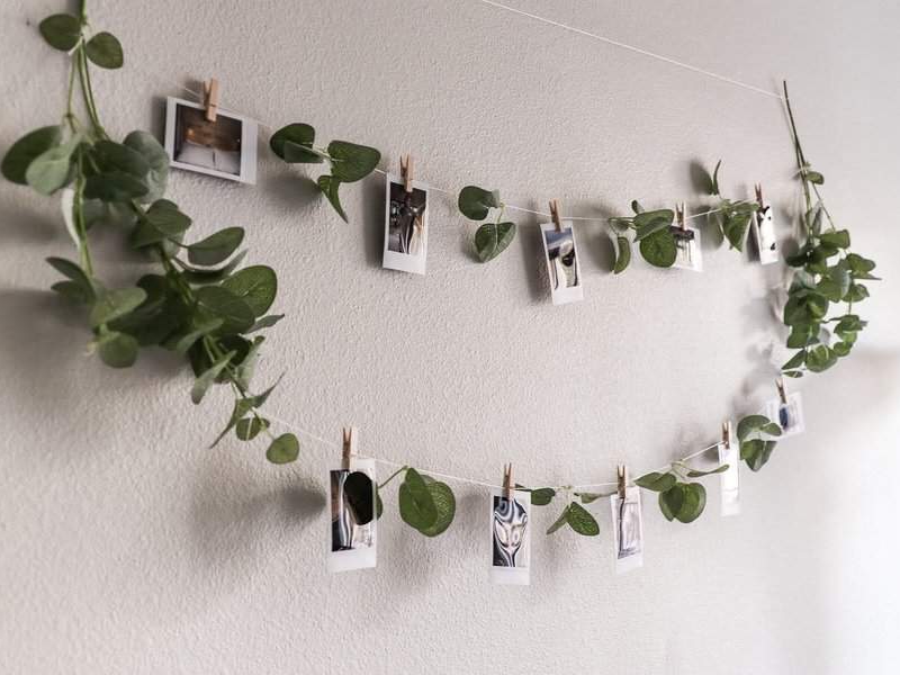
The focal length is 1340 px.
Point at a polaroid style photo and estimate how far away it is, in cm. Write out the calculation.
Location: (352, 516)
Opposite edges: (350, 569), (354, 457)
Size in pixels = √((354 − 350)² + (569 − 457)²) = 112 px
Actual size ≈ 8.8 cm
Depth = focal length × actual size / size in pixels = 1340 × 8.8 / 112 = 105.3 cm
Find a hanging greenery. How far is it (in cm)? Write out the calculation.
Location: (821, 280)
Opposite edges: (783, 82), (826, 368)
Size in pixels = √((826 − 783)² + (368 − 82)²) = 289 px
Actual size ≈ 31.9 cm
Depth = focal length × actual size / size in pixels = 1340 × 31.9 / 289 = 147.9 cm
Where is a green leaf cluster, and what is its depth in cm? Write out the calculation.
Location: (156, 230)
Opposite edges: (42, 24), (278, 462)
Size in pixels = √((278 − 42)² + (462 − 24)²) = 498 px
Actual size ≈ 35.1 cm
Depth = focal length × actual size / size in pixels = 1340 × 35.1 / 498 = 94.4 cm
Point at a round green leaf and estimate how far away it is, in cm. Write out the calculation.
Location: (152, 161)
Opposite edges: (142, 132), (160, 196)
Size in pixels = √((160 − 142)² + (196 − 132)²) = 66 px
Actual size ≈ 4.7 cm
Depth = focal length × actual size / size in pixels = 1340 × 4.7 / 66 = 95.4 cm
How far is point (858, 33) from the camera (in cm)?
166.3
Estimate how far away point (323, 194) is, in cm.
107.8
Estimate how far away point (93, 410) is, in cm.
95.2
